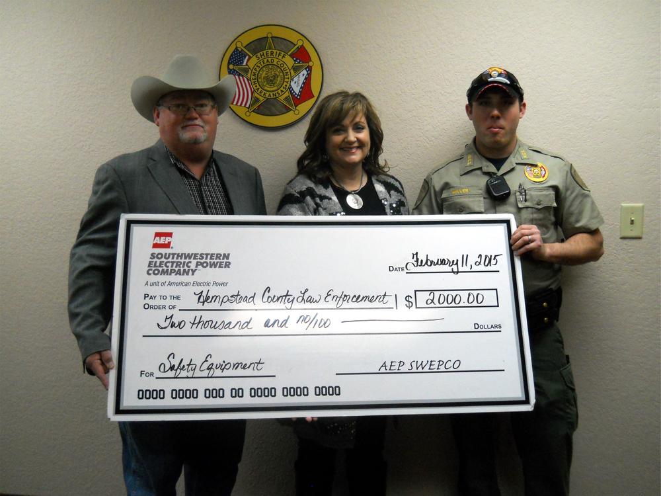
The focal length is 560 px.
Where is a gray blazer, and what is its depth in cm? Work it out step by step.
Position in the image: (136, 196)
Edges: (69, 319), (213, 152)
Span in the image = √((213 − 69)² + (319 − 152)²) = 221 px
Real span ≈ 62.5 cm
Depth = focal length × real span ÷ span in the image = 560 × 62.5 ÷ 221 = 158.4 cm
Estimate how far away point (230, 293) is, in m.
1.547
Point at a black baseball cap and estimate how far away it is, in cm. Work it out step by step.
Position in the image: (495, 81)
Edges: (470, 84), (518, 82)
Span in the image = √((518 − 470)² + (84 − 82)²) = 48 px
Real span ≈ 15.6 cm
Depth = focal length × real span ÷ span in the image = 560 × 15.6 ÷ 48 = 182.0 cm
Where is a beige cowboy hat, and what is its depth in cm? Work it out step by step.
Position in the image: (177, 81)
Edges: (131, 90), (233, 79)
Span in the image = √((233 − 131)² + (90 − 79)²) = 103 px
Real span ≈ 31.4 cm
Depth = focal length × real span ÷ span in the image = 560 × 31.4 ÷ 103 = 170.7 cm
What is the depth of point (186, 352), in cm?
150.9
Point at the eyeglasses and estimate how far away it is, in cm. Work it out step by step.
Position in the image: (187, 108)
Edges: (158, 106), (215, 108)
Span in the image = √((215 − 158)² + (108 − 106)²) = 57 px
Real span ≈ 16.8 cm
Depth = focal length × real span ÷ span in the image = 560 × 16.8 ÷ 57 = 165.1 cm
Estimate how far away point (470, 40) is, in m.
2.092
